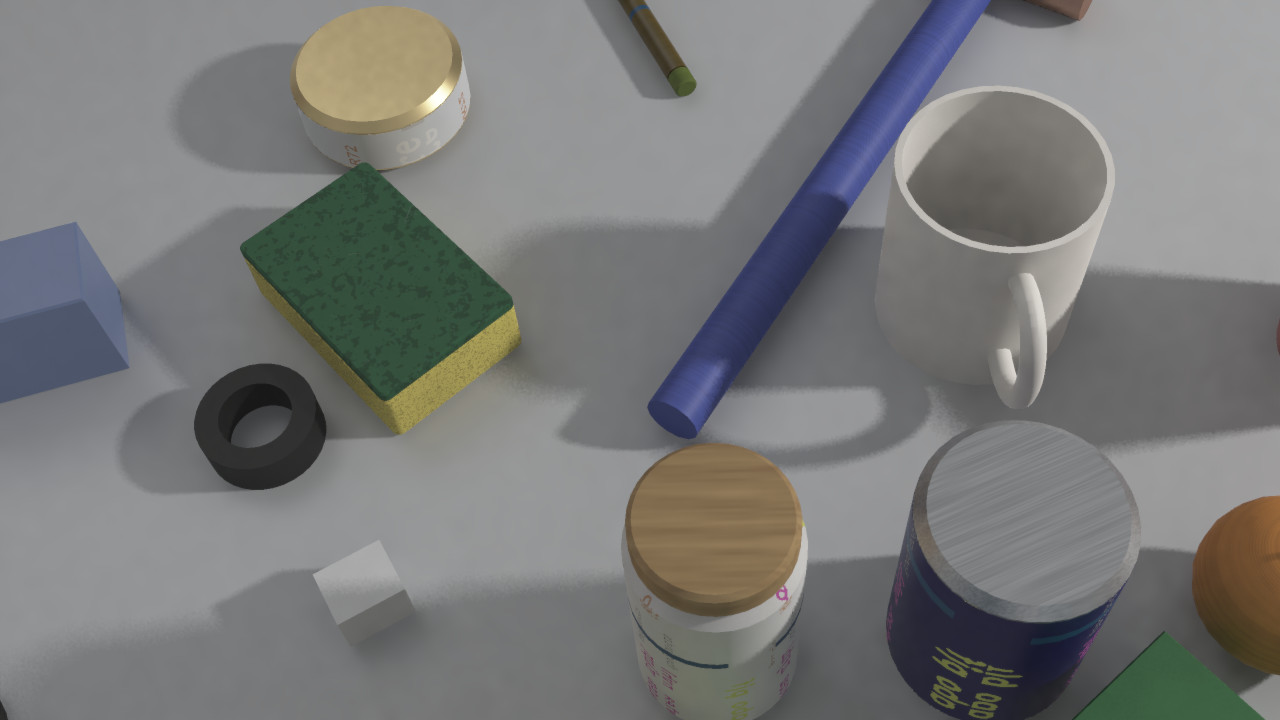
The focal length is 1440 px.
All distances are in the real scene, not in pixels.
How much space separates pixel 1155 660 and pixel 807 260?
0.234 m

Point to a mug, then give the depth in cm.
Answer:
(998, 197), 64.3 cm

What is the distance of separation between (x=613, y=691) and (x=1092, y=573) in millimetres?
195

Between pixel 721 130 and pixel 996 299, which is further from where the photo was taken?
pixel 721 130

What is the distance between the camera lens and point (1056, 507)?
18.58 inches

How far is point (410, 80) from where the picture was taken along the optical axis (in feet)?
2.276

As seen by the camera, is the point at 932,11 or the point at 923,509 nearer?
the point at 923,509

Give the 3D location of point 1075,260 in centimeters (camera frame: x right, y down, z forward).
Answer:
(17.1, -3.9, 56.4)

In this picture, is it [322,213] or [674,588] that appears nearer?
[674,588]

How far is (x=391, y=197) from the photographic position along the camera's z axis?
65.4 cm

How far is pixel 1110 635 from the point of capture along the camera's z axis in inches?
22.11

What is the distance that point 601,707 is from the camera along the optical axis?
1.830 feet

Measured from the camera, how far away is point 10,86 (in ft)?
2.479

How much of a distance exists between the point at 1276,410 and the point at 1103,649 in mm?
138

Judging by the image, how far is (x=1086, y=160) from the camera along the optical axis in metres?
0.585

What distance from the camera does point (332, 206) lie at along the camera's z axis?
0.653m

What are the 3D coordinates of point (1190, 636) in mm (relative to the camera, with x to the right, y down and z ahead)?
(214, 108, 560)

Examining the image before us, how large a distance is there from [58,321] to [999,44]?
0.470m
